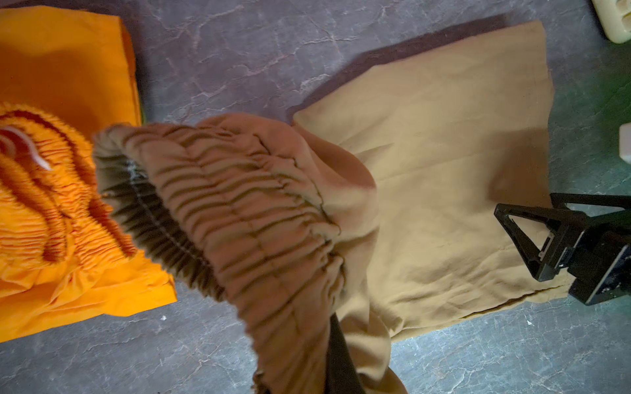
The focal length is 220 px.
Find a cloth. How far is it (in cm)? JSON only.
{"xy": [75, 273], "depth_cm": 21.5}
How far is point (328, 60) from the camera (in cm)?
27.2
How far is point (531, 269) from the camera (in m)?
0.22
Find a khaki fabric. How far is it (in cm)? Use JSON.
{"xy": [441, 118], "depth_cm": 26.6}
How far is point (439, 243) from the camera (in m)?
0.28
